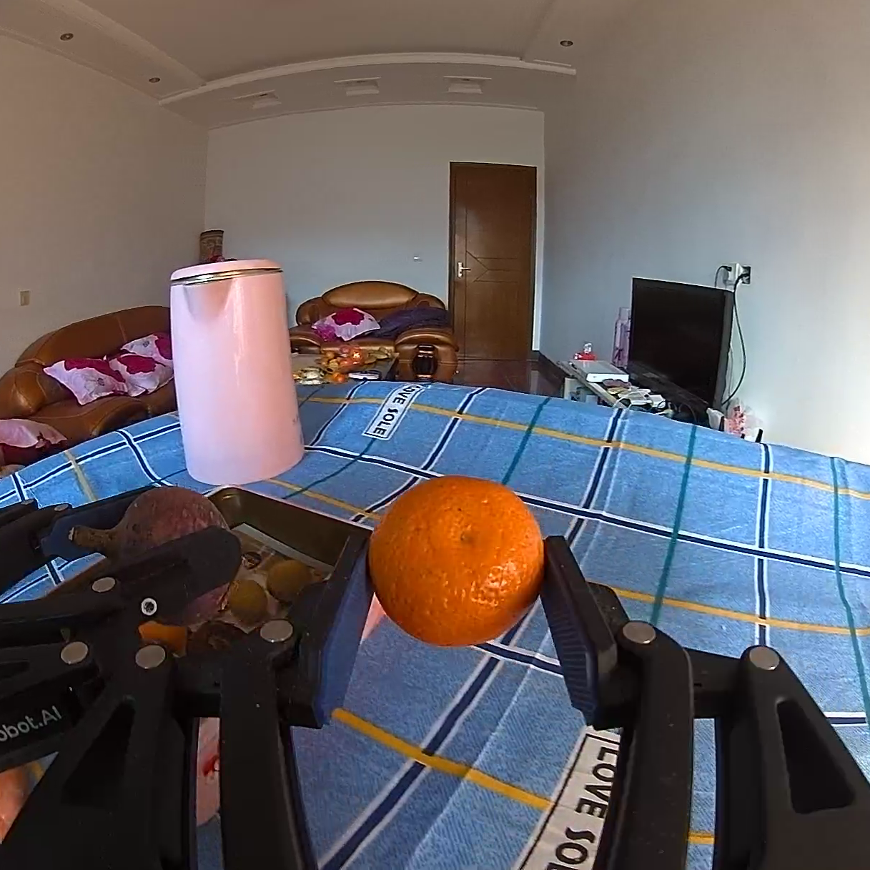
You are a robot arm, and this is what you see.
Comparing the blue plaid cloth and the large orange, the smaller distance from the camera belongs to the large orange.
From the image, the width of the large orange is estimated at 4.4 cm.
